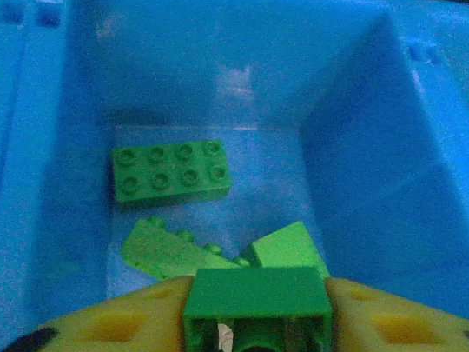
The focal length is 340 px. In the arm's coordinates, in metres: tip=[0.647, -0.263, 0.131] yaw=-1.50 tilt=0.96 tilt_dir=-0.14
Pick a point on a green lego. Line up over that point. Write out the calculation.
Green lego: pixel (258, 292)
Where the gripper would land: (258, 295)
Offset right in the image ≈ -0.004 m
Offset up in the image ≈ -0.001 m
Image right, in the arm's axes = (cos(yaw), sin(yaw)) = (cos(-1.50), sin(-1.50)) = (0.071, -0.997)
Image up, in the arm's axes = (-sin(yaw), cos(yaw)) = (0.997, 0.071)
Move = offset right × image right + offset up × image up = -0.004 × (0.071, -0.997) + (-0.001) × (0.997, 0.071) = (-0.001, 0.004) m
Target = tip + move = (0.647, -0.263) + (-0.001, 0.004) = (0.646, -0.259) m
Length of the move = √((-0.001)² + 0.004²) = 0.004 m
Lined up to begin with (within 0.02 m)? 0.004 < 0.02, so yes
